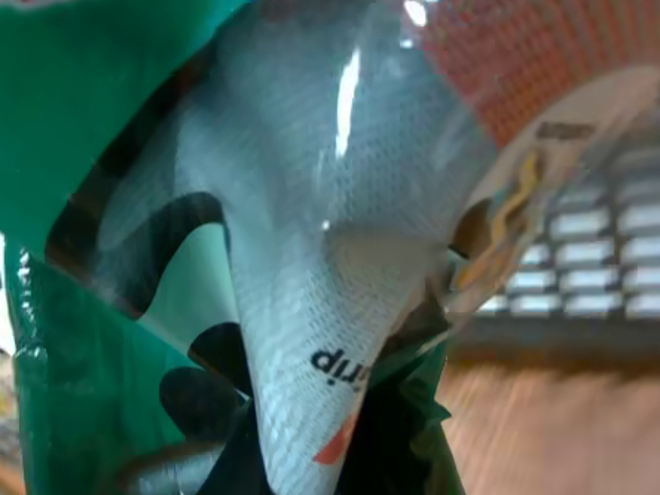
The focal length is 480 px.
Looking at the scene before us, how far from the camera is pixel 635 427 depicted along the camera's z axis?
0.312 m

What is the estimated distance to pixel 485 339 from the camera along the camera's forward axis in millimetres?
409

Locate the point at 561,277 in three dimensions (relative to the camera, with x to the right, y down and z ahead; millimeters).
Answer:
(154, 20, 332)

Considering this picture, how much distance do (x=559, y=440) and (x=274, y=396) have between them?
0.320 m

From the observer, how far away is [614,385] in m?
0.343

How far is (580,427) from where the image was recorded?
1.062ft

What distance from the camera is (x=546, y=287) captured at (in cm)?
34.2

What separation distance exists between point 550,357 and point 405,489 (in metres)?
0.364

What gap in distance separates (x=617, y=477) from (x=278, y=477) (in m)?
0.304

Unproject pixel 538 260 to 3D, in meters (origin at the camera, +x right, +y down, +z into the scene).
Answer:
(0.139, 0.009, 0.330)

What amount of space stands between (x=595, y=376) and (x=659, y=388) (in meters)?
0.037

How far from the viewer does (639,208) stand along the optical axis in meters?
0.283

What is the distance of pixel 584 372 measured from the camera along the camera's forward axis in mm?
360

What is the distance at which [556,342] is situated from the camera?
0.381m

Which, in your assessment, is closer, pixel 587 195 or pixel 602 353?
pixel 587 195

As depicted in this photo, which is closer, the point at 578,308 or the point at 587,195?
the point at 587,195

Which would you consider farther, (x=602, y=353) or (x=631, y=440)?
(x=602, y=353)
